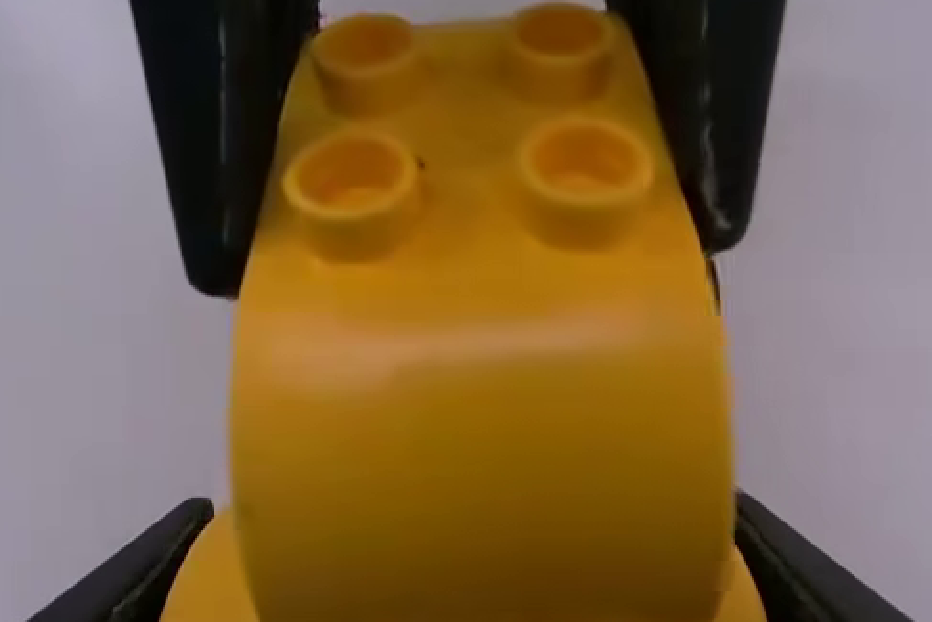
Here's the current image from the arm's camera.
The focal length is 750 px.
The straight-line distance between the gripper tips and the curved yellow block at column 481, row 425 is 5 cm.
